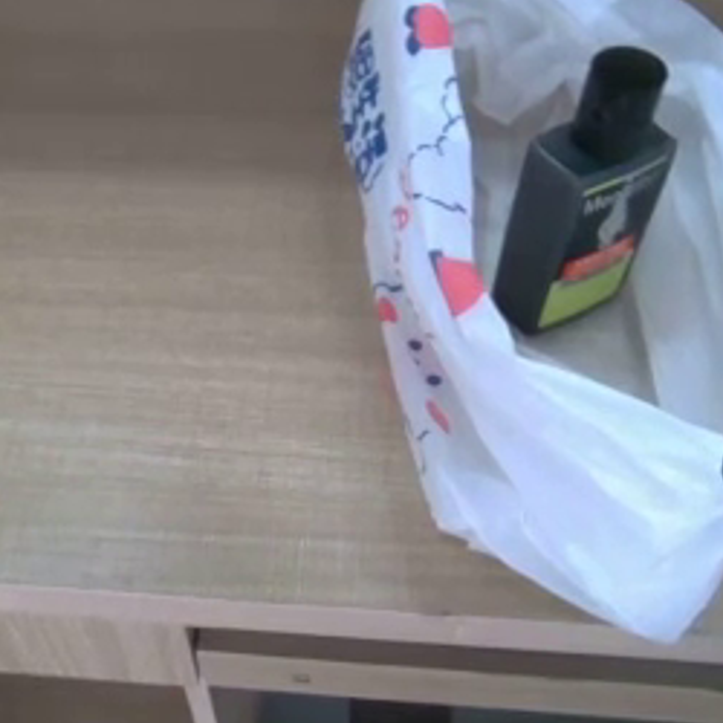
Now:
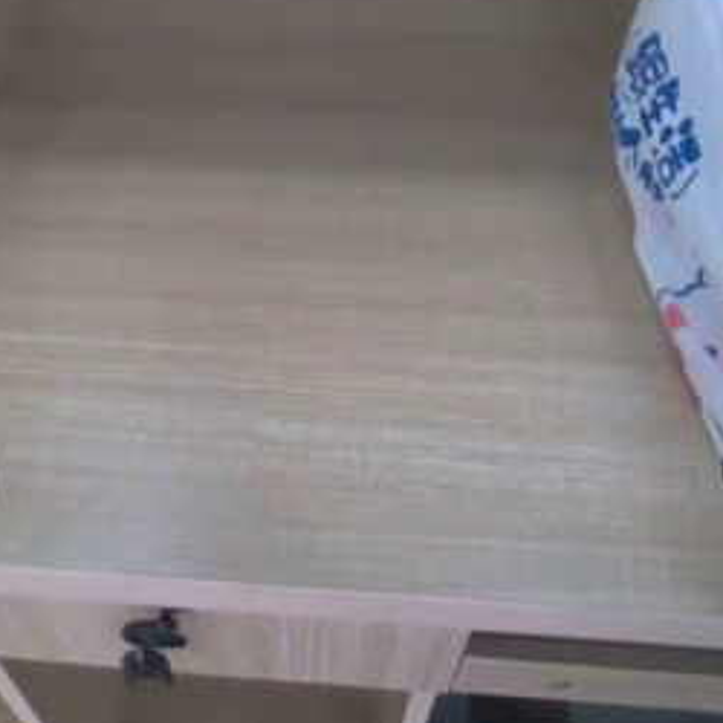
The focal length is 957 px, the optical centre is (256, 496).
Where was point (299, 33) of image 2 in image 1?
[88, 32]
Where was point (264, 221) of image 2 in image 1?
[14, 220]
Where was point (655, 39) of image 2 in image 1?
[368, 34]
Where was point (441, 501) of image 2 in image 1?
[129, 496]
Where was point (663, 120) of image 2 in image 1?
[365, 114]
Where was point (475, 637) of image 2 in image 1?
[193, 632]
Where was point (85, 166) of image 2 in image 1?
out of view
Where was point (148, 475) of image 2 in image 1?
out of view
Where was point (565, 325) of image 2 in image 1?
[291, 320]
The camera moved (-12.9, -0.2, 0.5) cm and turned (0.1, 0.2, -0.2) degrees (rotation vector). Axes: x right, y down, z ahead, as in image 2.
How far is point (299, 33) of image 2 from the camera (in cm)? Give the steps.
Same point in image 1: (88, 32)
Lens distortion: small
Without the rotation = (88, 32) rotated by (-0.1, -0.2, 0.2) degrees = (86, 33)
Shift in x = 86 - 299 = -213 px
Pixels from centre = 86 - 256 = -170 px
Depth = (focal length × move right - pixels from centre × move ahead) / shift = (957 × (-12.9) - (-170) × 0.5) / (-213) = (-12345.3 - (-85)) / (-213) = -12260.3 / (-213) = 57.6 cm
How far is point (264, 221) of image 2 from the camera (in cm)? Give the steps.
Same point in image 1: (14, 220)
Lens distortion: small
Without the rotation = (14, 220) rotated by (-0.1, -0.2, 0.2) degrees = (12, 221)
Shift in x = 12 - 264 = -252 px
Pixels from centre = 12 - 256 = -244 px
Depth = (focal length × move right - pixels from centre × move ahead) / shift = (957 × (-12.9) - (-244) × 0.5) / (-252) = (-12345.3 - (-122)) / (-252) = -12223.3 / (-252) = 48.5 cm
